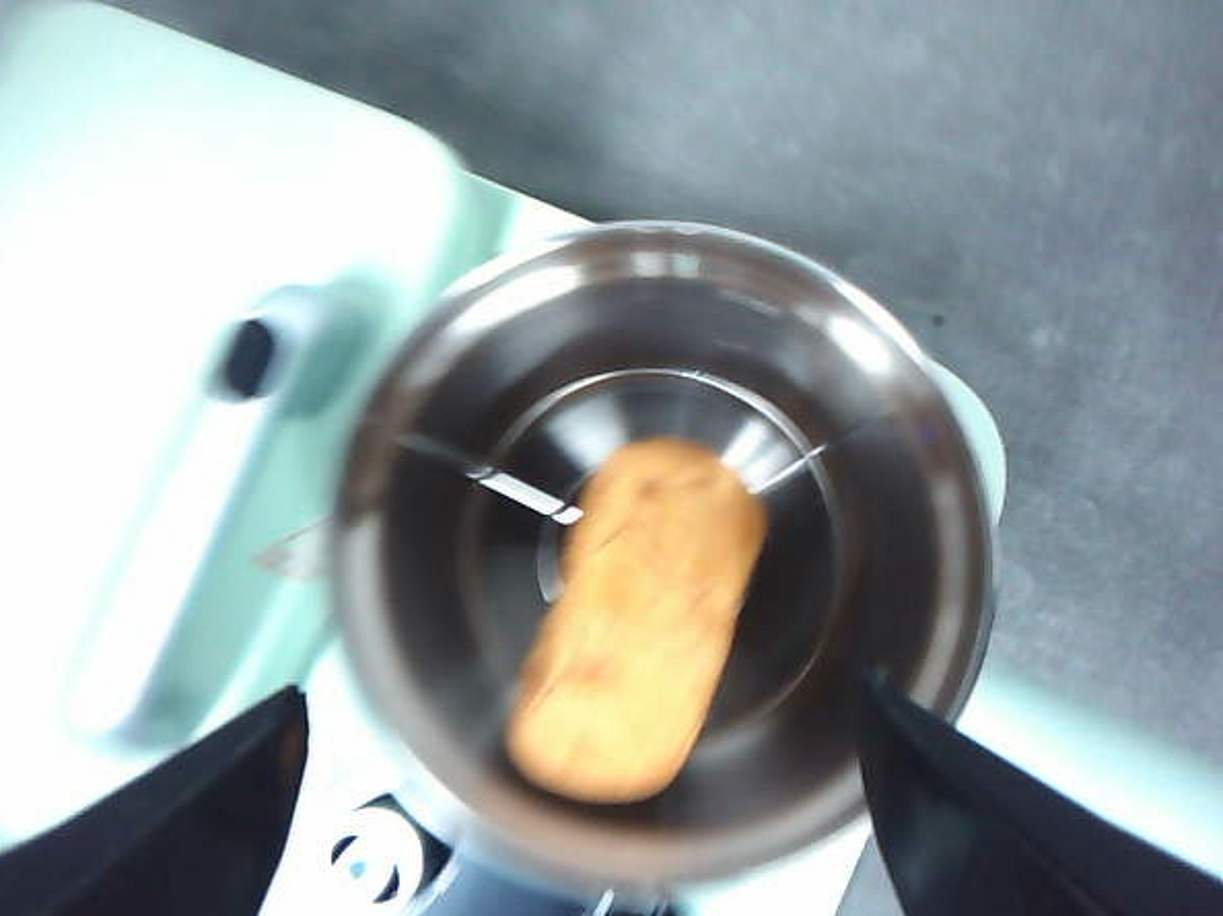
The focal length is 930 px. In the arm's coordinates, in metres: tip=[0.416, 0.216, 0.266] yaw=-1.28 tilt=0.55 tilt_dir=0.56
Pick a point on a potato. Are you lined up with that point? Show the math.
Potato: pixel (643, 620)
Spot straight below the gripper: (644, 683)
Gap right in the picture: about -0.001 m
Gap up in the picture: about 0.014 m
Picture right, in the arm's axes = (cos(yaw), sin(yaw)) = (cos(-1.28), sin(-1.28)) = (0.287, -0.958)
Picture up, in the arm's axes = (-sin(yaw), cos(yaw)) = (0.958, 0.287)
Move = gap right * picture right + gap up * picture up = -0.001 * (0.287, -0.958) + 0.014 * (0.958, 0.287) = (0.013, 0.005) m
Goal = tip + move = (0.416, 0.216) + (0.013, 0.005) = (0.429, 0.221) m
Distance to move = sqrt(0.013^2 + 0.005^2) = 0.014 m
Lined up (within 0.02 m)? 0.014 < 0.02, so yes
